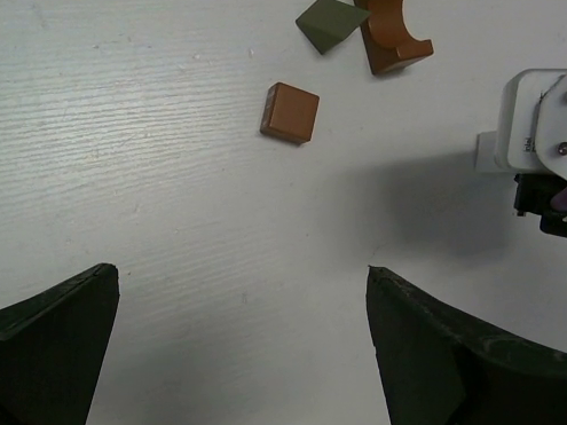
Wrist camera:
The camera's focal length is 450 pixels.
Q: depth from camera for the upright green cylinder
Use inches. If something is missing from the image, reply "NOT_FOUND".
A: NOT_FOUND
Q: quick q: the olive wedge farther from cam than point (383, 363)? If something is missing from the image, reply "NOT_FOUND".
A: yes
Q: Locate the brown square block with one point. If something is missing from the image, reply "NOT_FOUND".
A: (290, 112)
